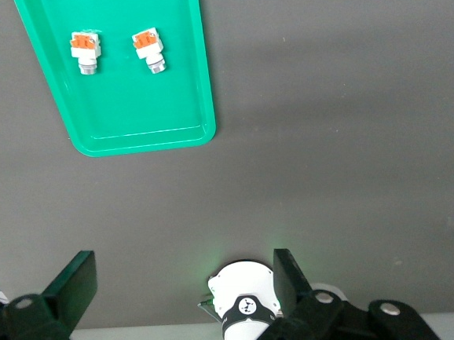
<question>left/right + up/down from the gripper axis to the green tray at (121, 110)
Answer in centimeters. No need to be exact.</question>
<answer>left: 14 and up: 11</answer>
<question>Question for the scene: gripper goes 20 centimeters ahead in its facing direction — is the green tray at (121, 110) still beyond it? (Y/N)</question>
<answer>Y.</answer>
